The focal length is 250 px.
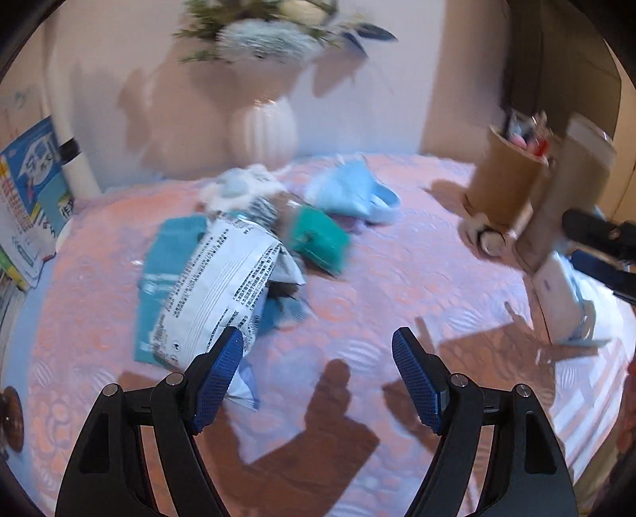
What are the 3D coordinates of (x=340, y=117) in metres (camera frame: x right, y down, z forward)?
(0.041, -0.245, 0.351)

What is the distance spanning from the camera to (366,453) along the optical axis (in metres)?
0.12

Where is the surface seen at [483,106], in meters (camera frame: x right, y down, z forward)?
(0.365, -0.344, 0.348)

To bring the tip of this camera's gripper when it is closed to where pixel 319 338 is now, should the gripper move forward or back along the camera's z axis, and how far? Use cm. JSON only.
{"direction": "forward", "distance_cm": 3.9}

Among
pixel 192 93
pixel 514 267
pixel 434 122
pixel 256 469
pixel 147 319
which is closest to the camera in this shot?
pixel 256 469

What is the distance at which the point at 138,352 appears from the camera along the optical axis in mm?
142

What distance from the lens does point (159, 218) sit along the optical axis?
24.9 centimetres

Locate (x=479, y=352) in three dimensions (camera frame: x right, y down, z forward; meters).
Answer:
(0.135, 0.072, 0.158)

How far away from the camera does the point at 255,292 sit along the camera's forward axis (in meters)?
0.12

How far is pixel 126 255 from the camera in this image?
0.679 ft

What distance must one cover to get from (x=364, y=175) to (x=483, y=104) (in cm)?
41.7

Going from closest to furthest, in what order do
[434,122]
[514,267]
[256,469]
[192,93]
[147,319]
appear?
1. [256,469]
2. [147,319]
3. [514,267]
4. [192,93]
5. [434,122]

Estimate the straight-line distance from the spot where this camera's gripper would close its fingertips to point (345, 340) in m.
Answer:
0.05

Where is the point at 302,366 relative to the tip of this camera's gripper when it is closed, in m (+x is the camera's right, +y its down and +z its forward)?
(-0.009, 0.033, 0.025)

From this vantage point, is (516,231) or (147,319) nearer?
(147,319)

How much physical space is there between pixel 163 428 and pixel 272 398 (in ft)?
0.34

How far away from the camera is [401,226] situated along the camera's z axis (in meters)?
0.25

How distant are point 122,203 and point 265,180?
214mm

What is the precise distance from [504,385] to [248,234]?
22.5cm

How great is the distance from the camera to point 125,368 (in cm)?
13.6

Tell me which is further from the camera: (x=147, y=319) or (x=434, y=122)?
(x=434, y=122)

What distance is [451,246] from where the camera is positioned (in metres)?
0.24

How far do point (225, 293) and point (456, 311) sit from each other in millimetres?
183

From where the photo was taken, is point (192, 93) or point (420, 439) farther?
point (192, 93)

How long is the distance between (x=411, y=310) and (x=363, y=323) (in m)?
0.04

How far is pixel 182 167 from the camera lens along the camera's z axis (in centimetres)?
34.6

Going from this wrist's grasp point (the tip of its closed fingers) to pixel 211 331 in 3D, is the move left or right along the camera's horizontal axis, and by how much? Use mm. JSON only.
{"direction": "left", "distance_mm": 52}
